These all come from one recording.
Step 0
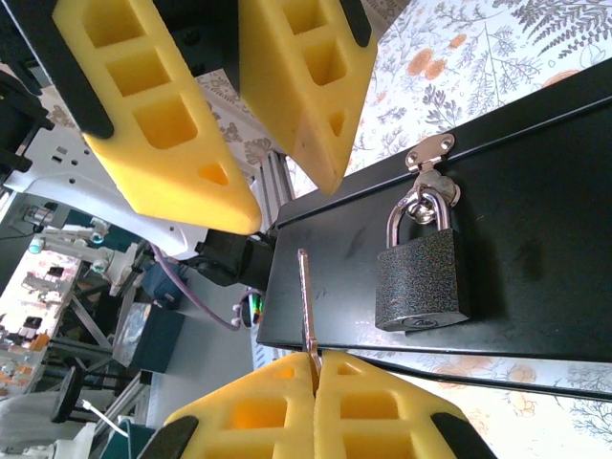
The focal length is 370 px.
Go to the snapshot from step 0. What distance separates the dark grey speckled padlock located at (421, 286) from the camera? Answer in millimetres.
approximately 117mm

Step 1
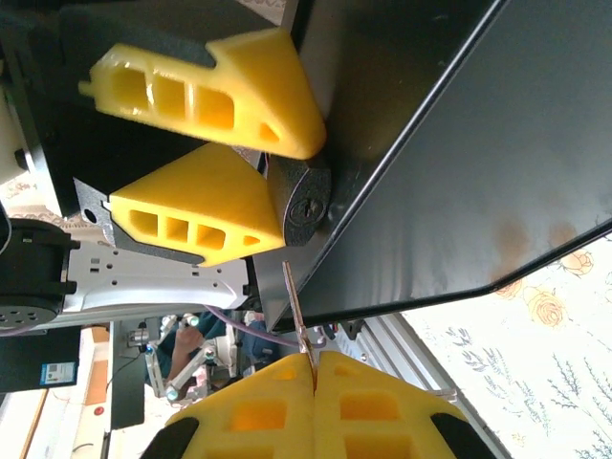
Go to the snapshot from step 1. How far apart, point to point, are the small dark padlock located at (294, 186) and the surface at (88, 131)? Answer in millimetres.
approximately 78mm

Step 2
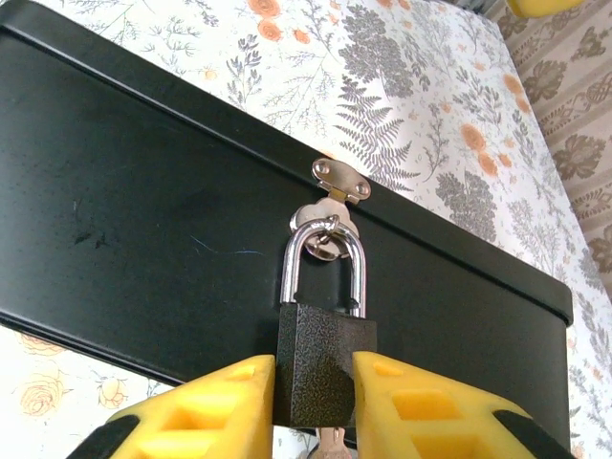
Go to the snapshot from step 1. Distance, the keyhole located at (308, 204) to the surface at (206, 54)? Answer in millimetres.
approximately 50mm

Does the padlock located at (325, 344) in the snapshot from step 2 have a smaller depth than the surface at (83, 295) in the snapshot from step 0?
yep

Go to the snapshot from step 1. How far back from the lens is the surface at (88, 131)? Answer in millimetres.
approximately 128mm

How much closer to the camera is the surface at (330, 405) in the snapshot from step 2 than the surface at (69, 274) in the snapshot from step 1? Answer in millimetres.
283mm

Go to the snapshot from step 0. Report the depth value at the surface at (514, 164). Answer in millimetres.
approximately 122mm

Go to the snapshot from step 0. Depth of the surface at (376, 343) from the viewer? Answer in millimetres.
approximately 140mm

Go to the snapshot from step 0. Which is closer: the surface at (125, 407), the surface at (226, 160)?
the surface at (226, 160)

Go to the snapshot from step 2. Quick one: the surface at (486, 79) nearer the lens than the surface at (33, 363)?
nope

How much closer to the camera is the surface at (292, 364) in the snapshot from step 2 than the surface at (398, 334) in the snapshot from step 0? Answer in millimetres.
43mm

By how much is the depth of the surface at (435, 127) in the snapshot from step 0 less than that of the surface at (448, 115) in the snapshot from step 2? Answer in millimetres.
64mm

